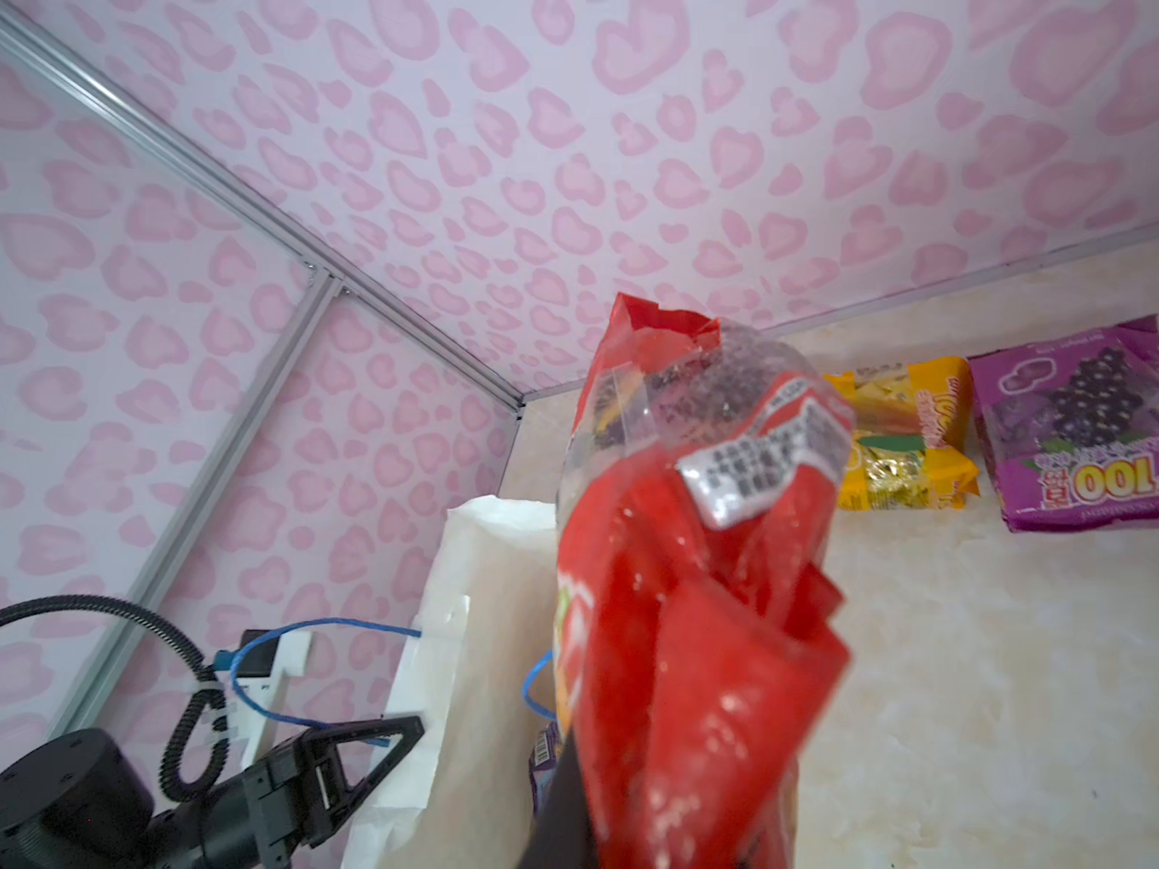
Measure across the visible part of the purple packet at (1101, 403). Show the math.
Real size ≈ 14.3 cm
Opposite edges: (1085, 331), (1129, 520)
Size in the image = √((1129 − 1085)² + (520 − 331)²) = 194 px
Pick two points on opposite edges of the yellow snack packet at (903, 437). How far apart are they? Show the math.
Real size ≈ 13.4 cm
Opposite edges: (896, 365), (911, 507)
Size in the image = √((911 − 896)² + (507 − 365)²) = 143 px
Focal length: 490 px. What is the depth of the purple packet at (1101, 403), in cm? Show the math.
Distance = focal length × real size ÷ size in the image = 490 × 14.3 ÷ 194 = 36.1 cm
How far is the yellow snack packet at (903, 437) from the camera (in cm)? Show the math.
Distance = focal length × real size ÷ size in the image = 490 × 13.4 ÷ 143 = 45.9 cm
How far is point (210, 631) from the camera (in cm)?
64.7
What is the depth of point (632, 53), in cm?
46.0
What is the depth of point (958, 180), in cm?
48.9
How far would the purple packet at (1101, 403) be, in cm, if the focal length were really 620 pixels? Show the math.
Distance = focal length × real size ÷ size in the image = 620 × 14.3 ÷ 194 = 45.7 cm
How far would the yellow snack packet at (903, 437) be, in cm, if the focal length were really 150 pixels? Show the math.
Distance = focal length × real size ÷ size in the image = 150 × 13.4 ÷ 143 = 14.1 cm
